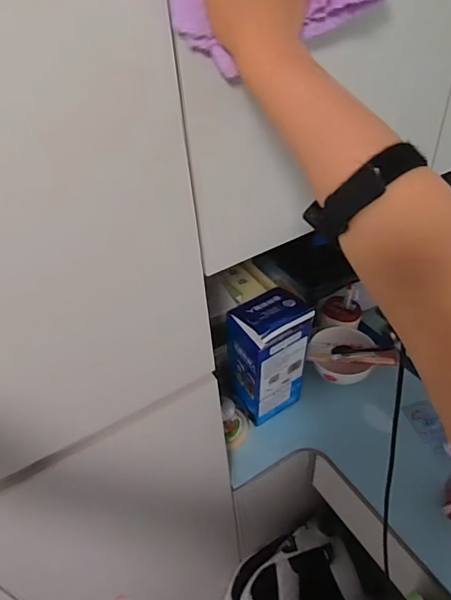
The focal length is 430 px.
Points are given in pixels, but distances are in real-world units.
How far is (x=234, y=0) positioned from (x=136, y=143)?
205 millimetres

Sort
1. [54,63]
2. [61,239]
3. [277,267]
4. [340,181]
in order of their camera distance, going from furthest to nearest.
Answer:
1. [277,267]
2. [61,239]
3. [54,63]
4. [340,181]

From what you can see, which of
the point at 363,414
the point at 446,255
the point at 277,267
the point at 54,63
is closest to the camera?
the point at 446,255

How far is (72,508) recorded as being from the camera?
2.152ft

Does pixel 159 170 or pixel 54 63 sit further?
pixel 159 170

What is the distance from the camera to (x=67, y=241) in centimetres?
46.9

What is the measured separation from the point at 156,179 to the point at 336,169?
253 millimetres

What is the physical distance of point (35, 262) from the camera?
0.452m

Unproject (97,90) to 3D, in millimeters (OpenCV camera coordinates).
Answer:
(-129, -212, 439)

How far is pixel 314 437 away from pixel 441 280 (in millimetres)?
667

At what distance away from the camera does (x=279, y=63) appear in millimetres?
308

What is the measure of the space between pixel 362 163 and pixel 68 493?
1.868 feet

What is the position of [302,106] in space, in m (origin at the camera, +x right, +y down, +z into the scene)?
(0.054, -0.137, 0.307)

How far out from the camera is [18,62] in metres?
0.396

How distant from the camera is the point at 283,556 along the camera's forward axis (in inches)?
39.62

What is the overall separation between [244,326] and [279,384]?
6.35 inches

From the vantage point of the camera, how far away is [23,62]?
399mm

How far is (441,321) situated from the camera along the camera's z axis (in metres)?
0.254

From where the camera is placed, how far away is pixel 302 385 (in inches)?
34.32

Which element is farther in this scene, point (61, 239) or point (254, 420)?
point (254, 420)

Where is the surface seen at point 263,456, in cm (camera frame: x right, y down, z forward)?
(7.5, 30.5, 84.2)

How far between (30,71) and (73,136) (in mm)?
66

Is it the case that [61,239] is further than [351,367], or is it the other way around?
[351,367]
